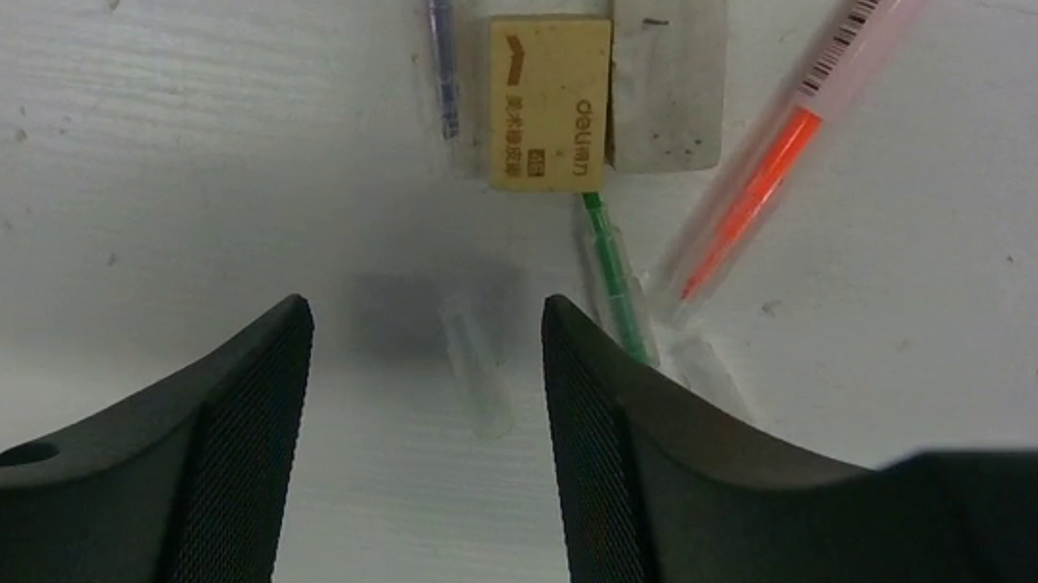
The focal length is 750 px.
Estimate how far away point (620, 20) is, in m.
0.133
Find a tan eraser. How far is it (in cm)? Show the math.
Position in the image: (549, 104)
Edge pixels: (549, 16), (549, 190)
Size in the image = 190 - 16 = 174 px
Real size ~ 3.2 cm
Distance from the camera = focal length * real size / size in the image = 750 * 3.2 / 174 = 13.8 cm
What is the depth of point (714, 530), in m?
0.057
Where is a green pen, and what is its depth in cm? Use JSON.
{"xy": [609, 273], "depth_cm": 16.0}
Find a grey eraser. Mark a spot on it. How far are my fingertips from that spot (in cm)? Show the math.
Where the fingertips would meet: pixel (415, 354), depth ~ 14.8 cm
Grey eraser: pixel (670, 18), depth ~ 13.2 cm
Ahead = object depth - fingertip depth = 13.2 - 14.8 = -1.6 cm
Right of the fingertips ~ 4.6 cm
Down from the fingertips ~ -6.2 cm
Straight-line distance = sqrt(ahead**2 + right**2 + down**2) = sqrt((-1.6)**2 + 4.6**2 + (-6.2)**2) = 7.9 cm
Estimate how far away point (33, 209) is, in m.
0.162
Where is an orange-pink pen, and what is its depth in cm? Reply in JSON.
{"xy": [829, 81], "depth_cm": 13.9}
